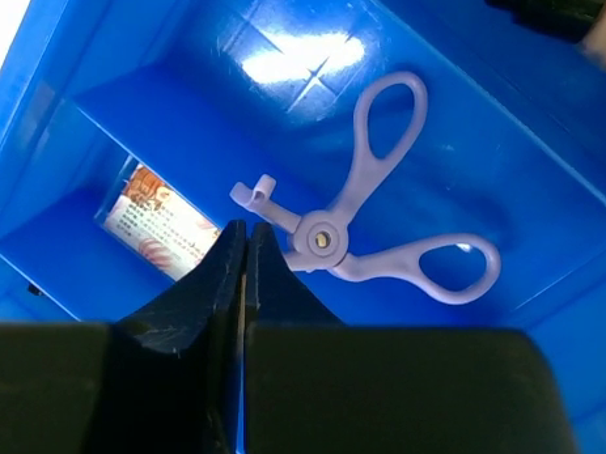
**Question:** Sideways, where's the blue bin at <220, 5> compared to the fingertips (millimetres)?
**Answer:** left by 14 millimeters

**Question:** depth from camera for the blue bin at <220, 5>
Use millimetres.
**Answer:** 198 millimeters

